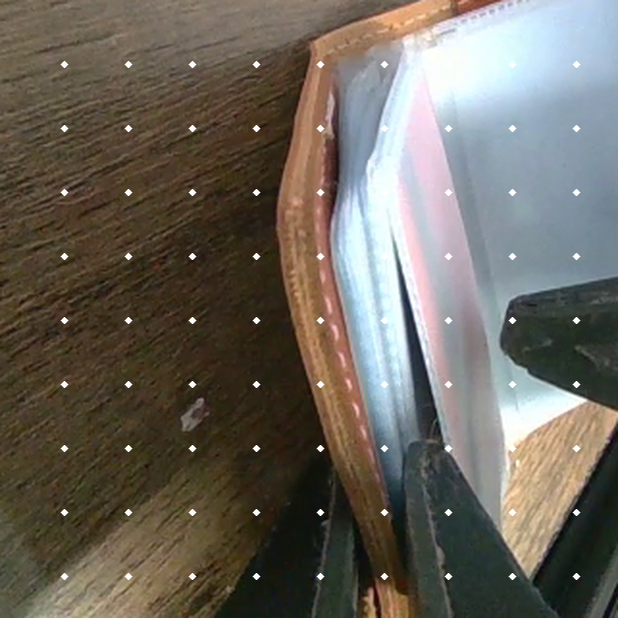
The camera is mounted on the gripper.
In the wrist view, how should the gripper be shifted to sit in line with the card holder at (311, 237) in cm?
left by 0.8 centimeters / up by 3.6 centimeters
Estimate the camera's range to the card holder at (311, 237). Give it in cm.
8.1 centimeters
